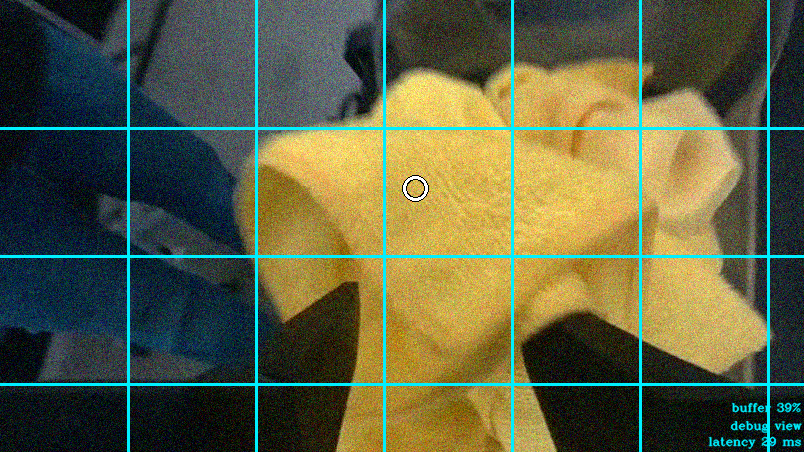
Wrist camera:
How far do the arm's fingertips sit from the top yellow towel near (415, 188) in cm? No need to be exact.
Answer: About 3cm from the top yellow towel near (415, 188).
